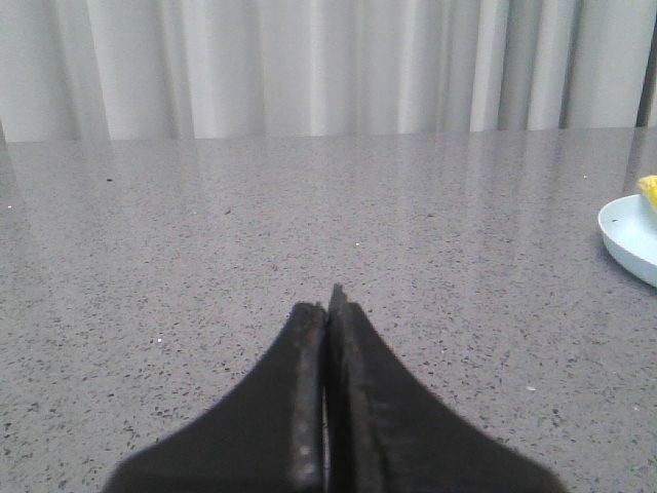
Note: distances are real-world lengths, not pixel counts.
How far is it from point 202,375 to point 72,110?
2.143 ft

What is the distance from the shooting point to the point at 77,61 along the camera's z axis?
73.1cm

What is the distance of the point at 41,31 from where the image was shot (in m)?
0.714

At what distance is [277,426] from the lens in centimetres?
6.8

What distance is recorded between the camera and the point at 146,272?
13.89 inches

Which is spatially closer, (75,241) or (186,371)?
(186,371)

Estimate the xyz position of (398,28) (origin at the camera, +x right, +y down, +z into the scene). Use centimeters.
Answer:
(9.7, -27.4, 70.8)

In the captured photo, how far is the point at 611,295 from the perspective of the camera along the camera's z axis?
0.310 meters

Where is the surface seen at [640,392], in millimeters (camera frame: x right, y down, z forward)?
(141, 77, 231)

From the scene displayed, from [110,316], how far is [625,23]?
0.754m

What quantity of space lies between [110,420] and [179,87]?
23.91 inches

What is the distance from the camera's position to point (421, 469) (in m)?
0.060

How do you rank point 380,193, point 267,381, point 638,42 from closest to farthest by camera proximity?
1. point 267,381
2. point 380,193
3. point 638,42

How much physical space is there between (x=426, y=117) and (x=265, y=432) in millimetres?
732

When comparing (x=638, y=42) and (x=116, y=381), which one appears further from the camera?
(x=638, y=42)

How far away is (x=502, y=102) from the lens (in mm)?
759

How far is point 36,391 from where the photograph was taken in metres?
0.242
